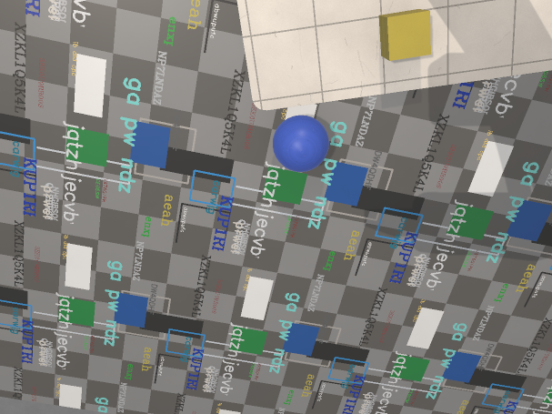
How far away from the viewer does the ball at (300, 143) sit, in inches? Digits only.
14.1

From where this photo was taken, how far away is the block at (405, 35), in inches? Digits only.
13.5

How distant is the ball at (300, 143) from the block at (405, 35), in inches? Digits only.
4.0

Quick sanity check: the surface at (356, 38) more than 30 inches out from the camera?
Nope

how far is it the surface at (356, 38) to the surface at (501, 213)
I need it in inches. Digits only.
7.7

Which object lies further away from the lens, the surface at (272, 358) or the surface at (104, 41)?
surface at (272, 358)

